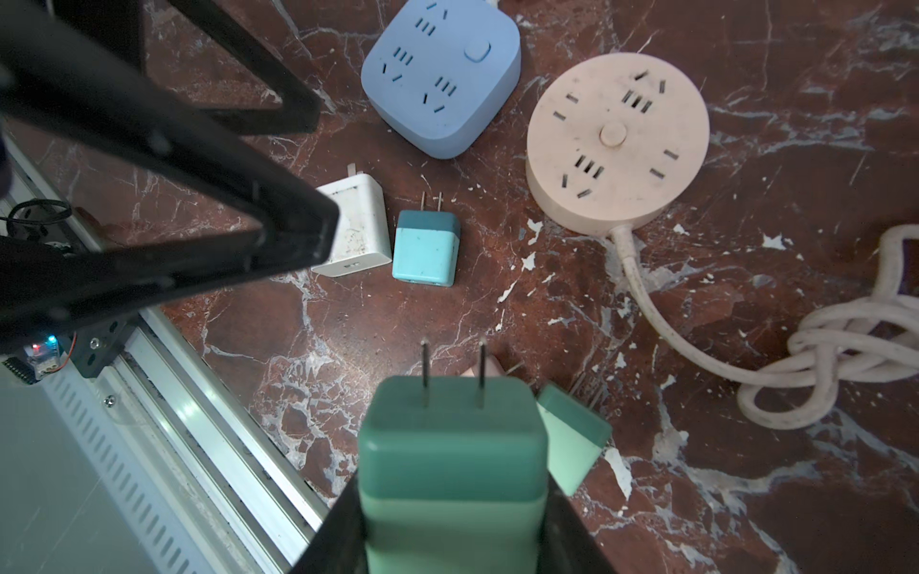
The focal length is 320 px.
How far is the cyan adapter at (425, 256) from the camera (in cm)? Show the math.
True size: about 4.6 cm
Opposite edges: (422, 283), (431, 211)
Size in the image = sqrt((431 - 422)^2 + (283 - 211)^2) = 73 px
Depth = focal length * true size / size in the image = 320 * 4.6 / 73 = 20.2 cm
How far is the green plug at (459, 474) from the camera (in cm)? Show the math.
True size: about 4.0 cm
Opposite edges: (357, 474), (548, 474)
Size in the image = 548 - 357 = 191 px
Depth = focal length * true size / size in the image = 320 * 4.0 / 191 = 6.7 cm
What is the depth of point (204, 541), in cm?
25.2
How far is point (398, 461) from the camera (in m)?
0.066
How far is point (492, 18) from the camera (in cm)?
22.2
